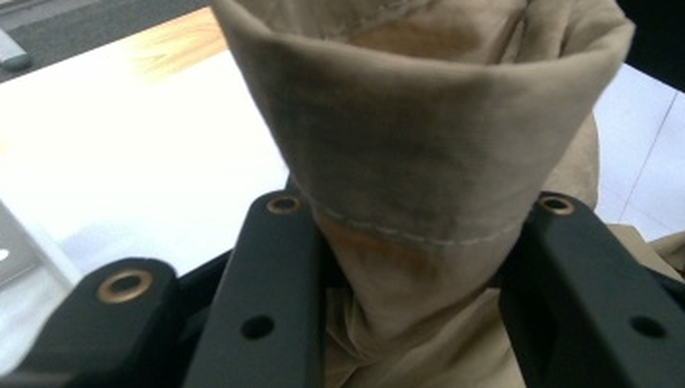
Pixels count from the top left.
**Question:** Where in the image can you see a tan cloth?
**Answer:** [423, 126]

